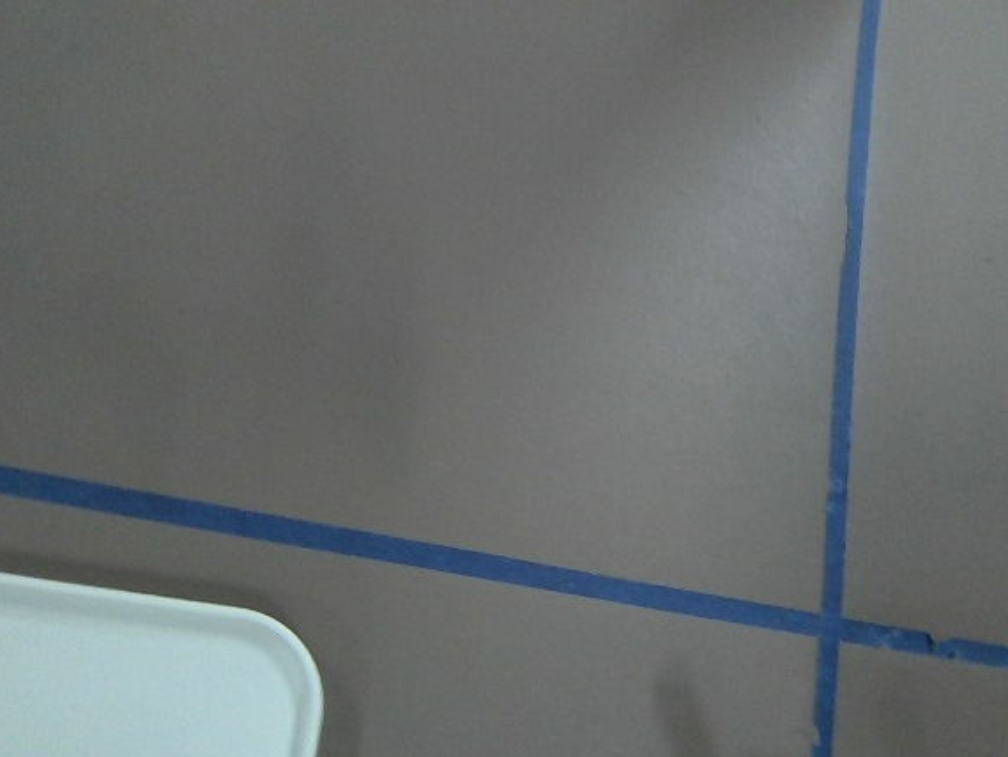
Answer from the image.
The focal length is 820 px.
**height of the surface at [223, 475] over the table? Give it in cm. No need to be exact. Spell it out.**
zero centimetres

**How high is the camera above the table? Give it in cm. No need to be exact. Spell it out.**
thirty-three centimetres

